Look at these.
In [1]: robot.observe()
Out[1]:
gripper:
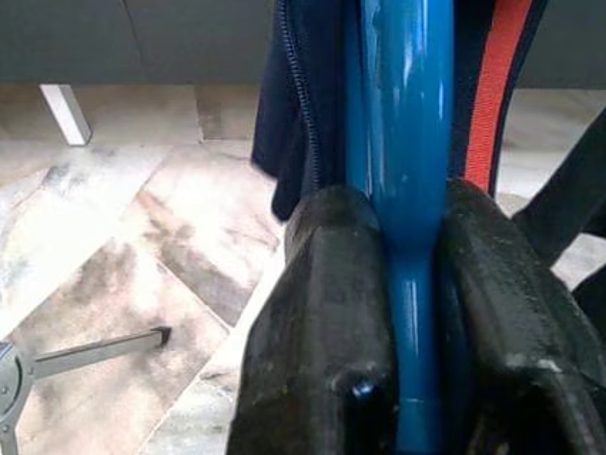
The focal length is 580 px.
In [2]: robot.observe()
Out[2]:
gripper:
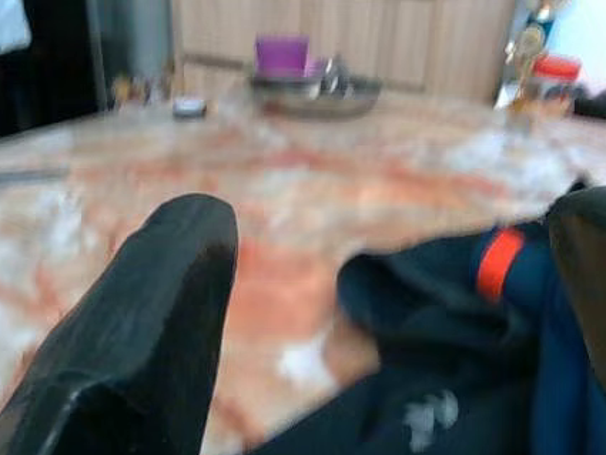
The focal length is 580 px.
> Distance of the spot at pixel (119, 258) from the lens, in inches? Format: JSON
{"answer_in": 3}
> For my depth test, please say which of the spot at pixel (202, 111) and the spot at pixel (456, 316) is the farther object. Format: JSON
{"answer": "spot at pixel (202, 111)"}
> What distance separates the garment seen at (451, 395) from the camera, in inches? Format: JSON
{"answer_in": 9}
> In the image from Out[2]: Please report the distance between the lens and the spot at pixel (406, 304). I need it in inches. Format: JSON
{"answer_in": 11}
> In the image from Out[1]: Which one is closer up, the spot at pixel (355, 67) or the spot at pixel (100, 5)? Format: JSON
{"answer": "spot at pixel (355, 67)"}
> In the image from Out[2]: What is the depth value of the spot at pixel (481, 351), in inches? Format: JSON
{"answer_in": 10}
